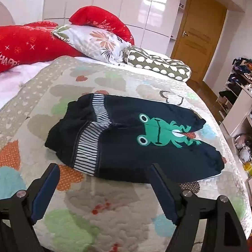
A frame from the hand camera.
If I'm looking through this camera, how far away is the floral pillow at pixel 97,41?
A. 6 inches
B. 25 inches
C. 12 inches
B. 25 inches
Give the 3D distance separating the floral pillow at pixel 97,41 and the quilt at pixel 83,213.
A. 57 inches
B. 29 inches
B. 29 inches
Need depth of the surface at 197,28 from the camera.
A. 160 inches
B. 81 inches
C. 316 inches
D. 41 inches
B. 81 inches
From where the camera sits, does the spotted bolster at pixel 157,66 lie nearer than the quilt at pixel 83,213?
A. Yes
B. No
B. No
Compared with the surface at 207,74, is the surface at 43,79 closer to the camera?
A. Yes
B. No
A. Yes
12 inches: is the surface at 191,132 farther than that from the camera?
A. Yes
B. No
A. Yes
